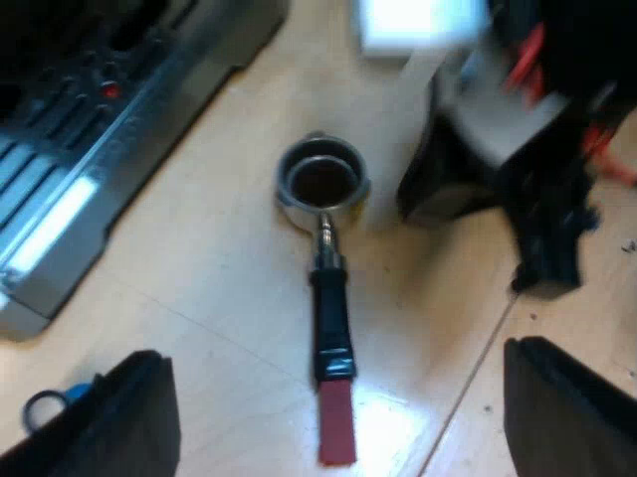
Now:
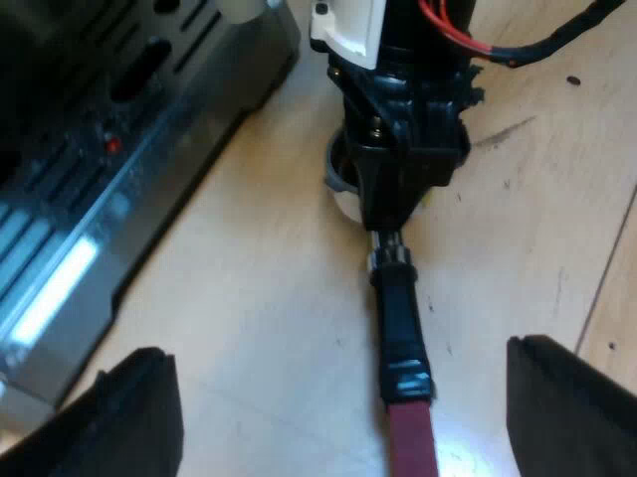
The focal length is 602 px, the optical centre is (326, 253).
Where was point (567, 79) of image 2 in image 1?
hidden
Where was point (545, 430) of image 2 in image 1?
on the gripper
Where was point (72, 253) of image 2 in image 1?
[71, 189]
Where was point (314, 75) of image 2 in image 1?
[300, 39]
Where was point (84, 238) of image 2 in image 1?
[83, 176]
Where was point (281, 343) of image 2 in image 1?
[251, 285]
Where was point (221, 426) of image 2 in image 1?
[194, 351]
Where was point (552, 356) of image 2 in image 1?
on the gripper
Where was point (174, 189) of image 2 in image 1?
[165, 138]
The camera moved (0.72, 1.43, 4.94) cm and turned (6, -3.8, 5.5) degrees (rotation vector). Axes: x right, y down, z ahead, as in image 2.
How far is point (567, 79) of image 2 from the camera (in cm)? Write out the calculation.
Match in image 1: hidden, so can't triangulate
Depth ≈ 42.3 cm
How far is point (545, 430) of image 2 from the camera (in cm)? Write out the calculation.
Match in image 1: it moves with the camera, so can't triangulate
Depth ≈ 10.2 cm
